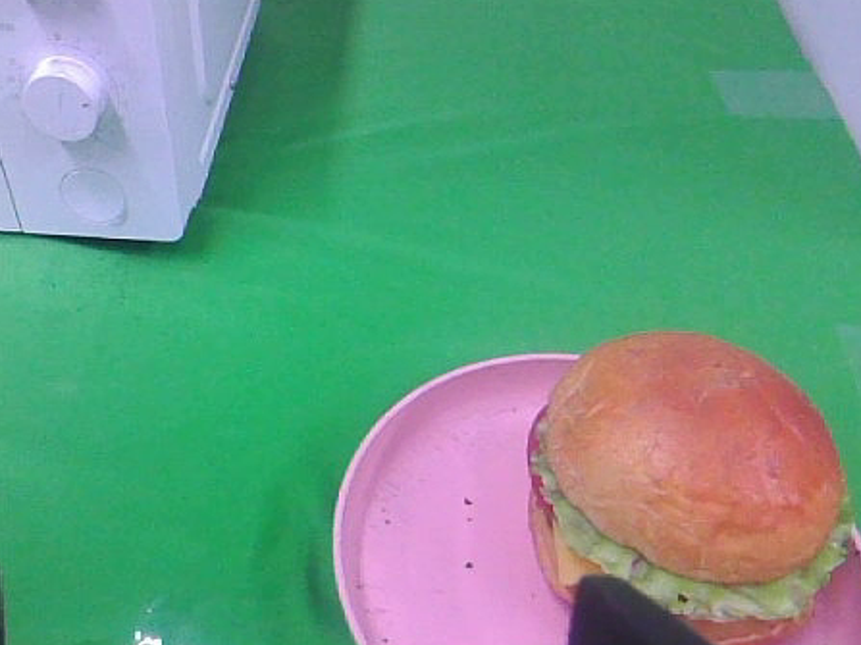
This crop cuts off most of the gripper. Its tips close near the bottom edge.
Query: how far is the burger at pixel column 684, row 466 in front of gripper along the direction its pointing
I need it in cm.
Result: About 20.0 centimetres
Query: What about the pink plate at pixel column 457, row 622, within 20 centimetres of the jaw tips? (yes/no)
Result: No
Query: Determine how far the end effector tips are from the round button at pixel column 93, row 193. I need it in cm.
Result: About 42.7 centimetres
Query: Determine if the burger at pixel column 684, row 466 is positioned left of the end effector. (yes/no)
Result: No
